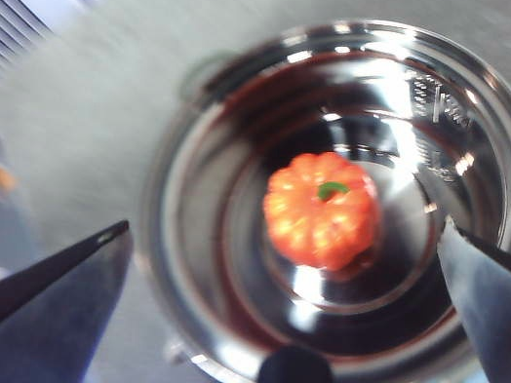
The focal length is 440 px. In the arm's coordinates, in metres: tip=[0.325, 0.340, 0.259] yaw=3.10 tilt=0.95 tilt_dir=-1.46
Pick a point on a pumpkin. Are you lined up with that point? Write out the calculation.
Pumpkin: pixel (321, 207)
Spot straight below the gripper: (345, 342)
Gap right in the image ≈ -0.005 m
Gap up in the image ≈ 0.071 m
Image right, in the arm's axes = (cos(yaw), sin(yaw)) = (cos(3.10), sin(3.10)) = (-0.999, 0.042)
Image up, in the arm's axes = (-sin(yaw), cos(yaw)) = (-0.042, -0.999)
Move = gap right × image right + gap up × image up = -0.005 × (-0.999, 0.042) + 0.071 × (-0.042, -0.999) = (0.002, -0.071) m
Target = tip + move = (0.325, 0.340) + (0.002, -0.071) = (0.327, 0.269) m
Distance to move = √(0.002² + (-0.071)²) = 0.071 m
Lined up (within 0.02 m)? 0.071 ≥ 0.02, so no
